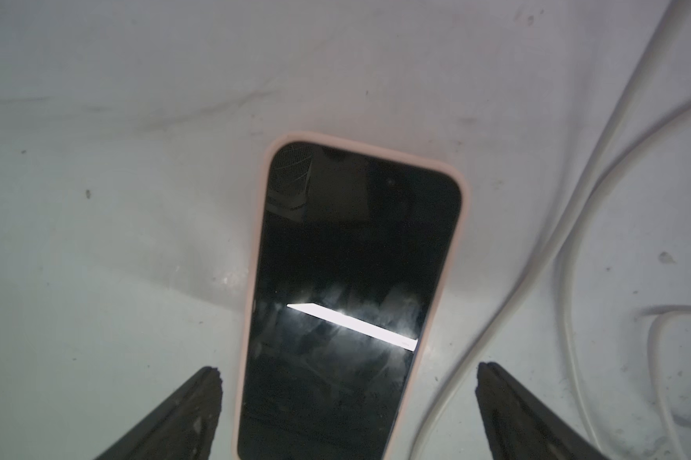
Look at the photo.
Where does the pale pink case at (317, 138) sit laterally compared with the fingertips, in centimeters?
left 0.8 cm

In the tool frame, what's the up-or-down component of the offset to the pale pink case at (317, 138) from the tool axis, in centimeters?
up 7.1 cm

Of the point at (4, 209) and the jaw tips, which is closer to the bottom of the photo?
the jaw tips

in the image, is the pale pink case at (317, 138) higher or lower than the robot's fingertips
higher

